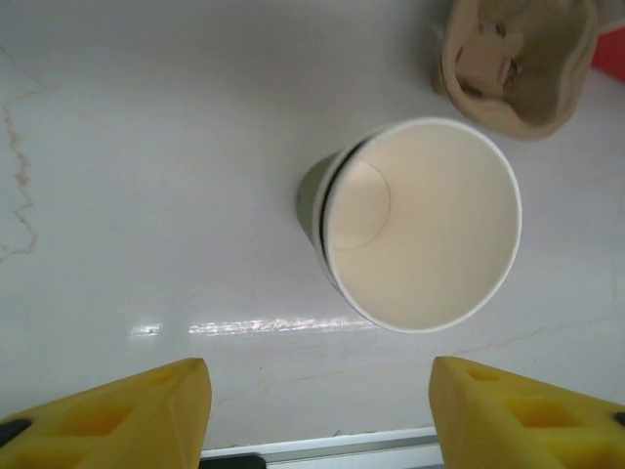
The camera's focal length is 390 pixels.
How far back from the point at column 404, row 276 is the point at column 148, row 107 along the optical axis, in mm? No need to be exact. 37 millimetres
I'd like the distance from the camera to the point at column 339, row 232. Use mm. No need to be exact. 269 millimetres
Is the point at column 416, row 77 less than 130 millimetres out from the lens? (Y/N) N
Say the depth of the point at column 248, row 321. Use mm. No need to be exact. 273 millimetres
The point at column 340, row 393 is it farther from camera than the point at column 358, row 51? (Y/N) Y
